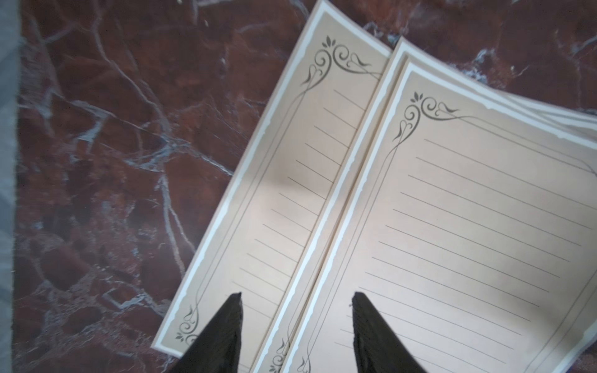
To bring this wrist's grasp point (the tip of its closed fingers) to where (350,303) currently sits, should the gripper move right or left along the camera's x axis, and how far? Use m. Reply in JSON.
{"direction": "right", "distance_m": 0.040}

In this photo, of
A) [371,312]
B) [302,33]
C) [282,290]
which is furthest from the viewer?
[282,290]

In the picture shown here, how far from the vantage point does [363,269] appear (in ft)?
0.499

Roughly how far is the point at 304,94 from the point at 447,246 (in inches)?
5.54

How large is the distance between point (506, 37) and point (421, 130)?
7.0 cm

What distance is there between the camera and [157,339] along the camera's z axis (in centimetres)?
16.3

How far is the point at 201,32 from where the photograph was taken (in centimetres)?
13.2

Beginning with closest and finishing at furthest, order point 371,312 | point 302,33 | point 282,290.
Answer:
1. point 371,312
2. point 302,33
3. point 282,290

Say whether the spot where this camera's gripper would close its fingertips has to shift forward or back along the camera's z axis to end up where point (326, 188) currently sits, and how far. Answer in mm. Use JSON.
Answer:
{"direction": "forward", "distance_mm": 48}

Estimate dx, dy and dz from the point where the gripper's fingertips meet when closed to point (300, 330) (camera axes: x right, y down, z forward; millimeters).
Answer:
(3, 55, 67)

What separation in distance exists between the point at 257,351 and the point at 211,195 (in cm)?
12.2

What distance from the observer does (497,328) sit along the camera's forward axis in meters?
0.156

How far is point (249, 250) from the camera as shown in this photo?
0.152m

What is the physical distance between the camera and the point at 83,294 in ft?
0.544

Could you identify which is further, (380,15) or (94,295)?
(94,295)

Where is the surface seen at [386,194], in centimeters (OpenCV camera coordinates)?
(6.2, 0.6, 14.3)

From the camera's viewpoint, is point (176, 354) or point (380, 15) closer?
point (380, 15)

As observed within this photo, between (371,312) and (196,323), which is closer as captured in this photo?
(371,312)

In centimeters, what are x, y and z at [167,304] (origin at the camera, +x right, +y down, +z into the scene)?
(-10.3, 8.9, 16.6)

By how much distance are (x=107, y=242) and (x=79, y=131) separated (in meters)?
0.077

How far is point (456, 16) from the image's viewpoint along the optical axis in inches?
4.99

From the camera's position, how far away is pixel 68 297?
16.7cm

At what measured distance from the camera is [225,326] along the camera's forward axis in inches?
2.95

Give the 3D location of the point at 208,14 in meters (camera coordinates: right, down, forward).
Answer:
(-0.055, -0.100, 0.130)

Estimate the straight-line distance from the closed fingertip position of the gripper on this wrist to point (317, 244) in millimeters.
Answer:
58

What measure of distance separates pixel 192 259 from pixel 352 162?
135mm

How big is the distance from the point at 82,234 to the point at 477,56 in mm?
297
